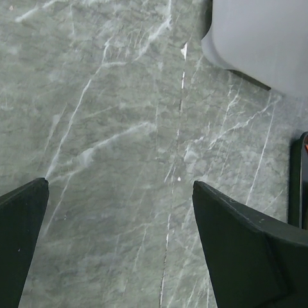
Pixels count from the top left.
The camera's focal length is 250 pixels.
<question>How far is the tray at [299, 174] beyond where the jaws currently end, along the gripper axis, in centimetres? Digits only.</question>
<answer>16.8</answer>
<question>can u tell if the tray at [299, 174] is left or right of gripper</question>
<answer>right</answer>
